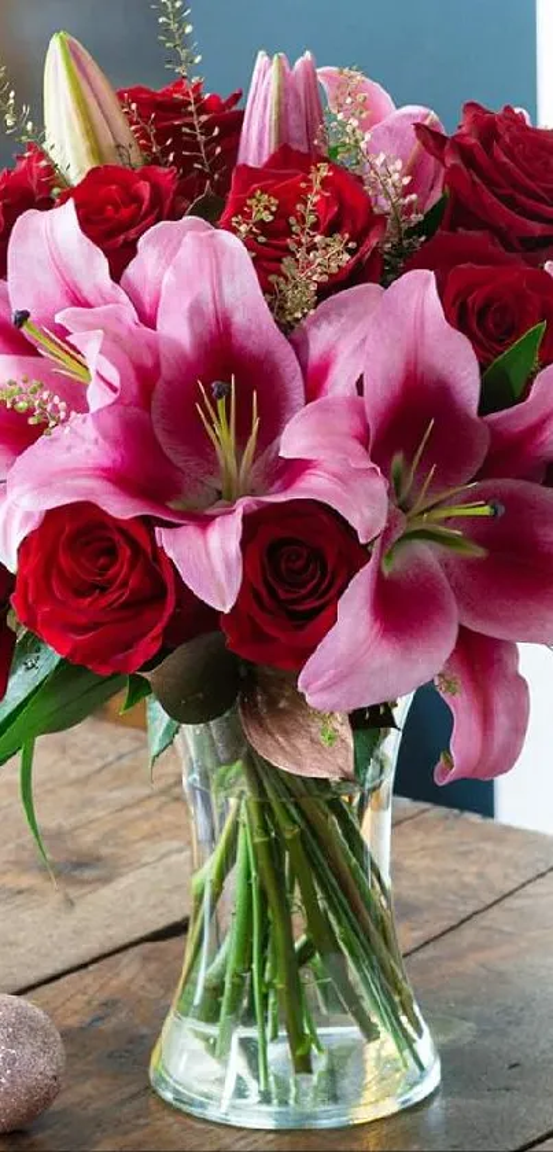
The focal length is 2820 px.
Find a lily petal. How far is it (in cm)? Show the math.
Pixel: (218, 350)
Edges: (213, 229), (213, 466)
Span in pixels = 466 - 229 = 237 px
Physical span ~ 9.0 cm
Depth = focal length * physical span / span in pixels = 2820 * 9.0 / 237 = 107.1 cm
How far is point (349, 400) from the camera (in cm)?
105.3
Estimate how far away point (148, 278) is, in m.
1.08
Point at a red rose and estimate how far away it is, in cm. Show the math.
Pixel: (102, 591)
Edges: (24, 541), (181, 640)
Span in pixels = sqrt((181 - 24)**2 + (640 - 541)**2) = 186 px
Physical span ~ 7.0 cm
Depth = focal length * physical span / span in pixels = 2820 * 7.0 / 186 = 106.1 cm
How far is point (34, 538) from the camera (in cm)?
106.2
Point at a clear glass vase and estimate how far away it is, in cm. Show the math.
Pixel: (291, 948)
Edges: (233, 713), (303, 1125)
Span in pixels = sqrt((303 - 233)**2 + (1125 - 713)**2) = 418 px
Physical span ~ 17.7 cm
Depth = focal length * physical span / span in pixels = 2820 * 17.7 / 418 = 119.4 cm
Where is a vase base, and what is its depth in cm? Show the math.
Pixel: (290, 1095)
Edges: (150, 1075), (438, 1084)
Span in pixels = sqrt((438 - 150)**2 + (1084 - 1075)**2) = 288 px
Physical span ~ 12.2 cm
Depth = focal length * physical span / span in pixels = 2820 * 12.2 / 288 = 119.5 cm
